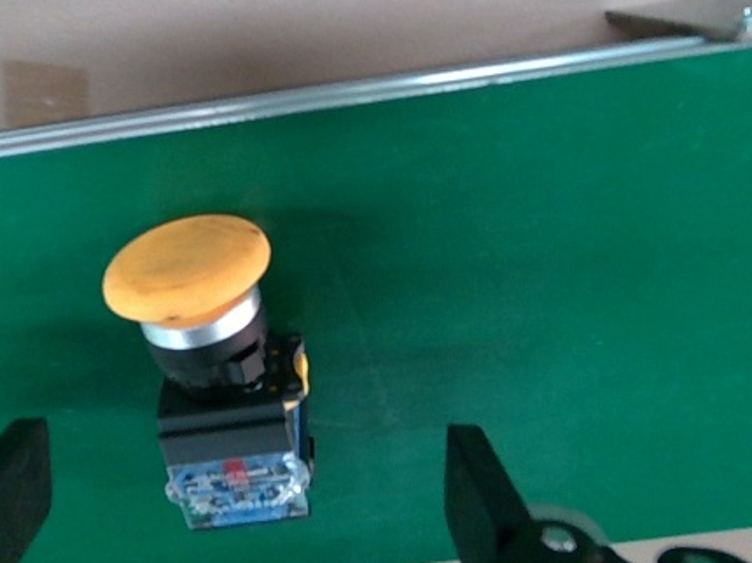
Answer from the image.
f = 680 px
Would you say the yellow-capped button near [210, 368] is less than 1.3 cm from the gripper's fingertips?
no
